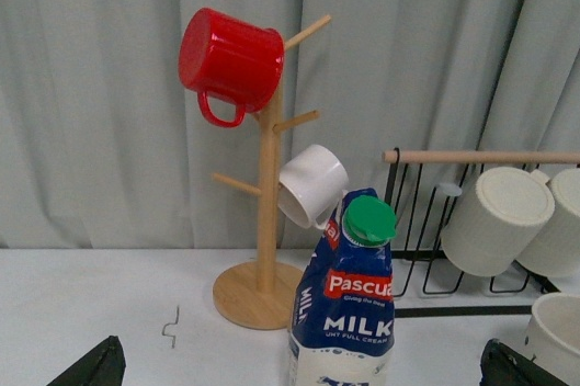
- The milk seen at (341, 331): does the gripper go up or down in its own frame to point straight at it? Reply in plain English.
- For pointing at the milk seen at (341, 331), the required vertical shift in the gripper's frame is down.
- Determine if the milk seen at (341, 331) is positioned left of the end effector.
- Nope
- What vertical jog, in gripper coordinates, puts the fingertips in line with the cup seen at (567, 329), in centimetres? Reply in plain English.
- The TCP, moving up or down in gripper coordinates to center on the cup seen at (567, 329), needs to go 20.5 centimetres down.
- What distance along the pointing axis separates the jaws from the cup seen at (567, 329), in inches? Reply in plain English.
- Counting only the direction the gripper points, the cup seen at (567, 329) is ahead of the jaw tips by 9.6 inches.
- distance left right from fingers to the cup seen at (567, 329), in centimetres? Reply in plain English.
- Seen from the wrist camera, the cup seen at (567, 329) is offset from the fingertips by 29.2 centimetres right.
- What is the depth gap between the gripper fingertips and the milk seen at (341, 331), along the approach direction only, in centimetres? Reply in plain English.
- The milk seen at (341, 331) lies ahead of the gripper tips, along the gripper axis, by 15.0 centimetres.
